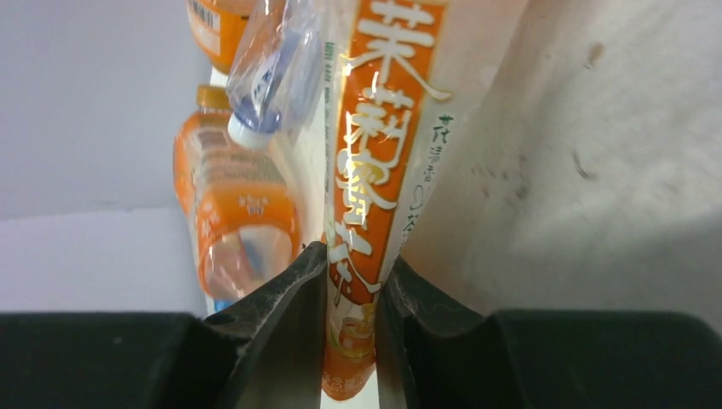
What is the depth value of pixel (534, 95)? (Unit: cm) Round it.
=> 11 centimetres.
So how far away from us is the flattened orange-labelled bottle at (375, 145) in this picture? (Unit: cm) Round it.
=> 9 centimetres.
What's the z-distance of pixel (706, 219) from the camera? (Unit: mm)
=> 76 millimetres.
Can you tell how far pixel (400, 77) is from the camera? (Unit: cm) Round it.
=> 9 centimetres.
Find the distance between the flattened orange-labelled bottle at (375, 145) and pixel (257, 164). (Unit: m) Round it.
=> 0.20 metres.
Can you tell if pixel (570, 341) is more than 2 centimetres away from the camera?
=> Yes.
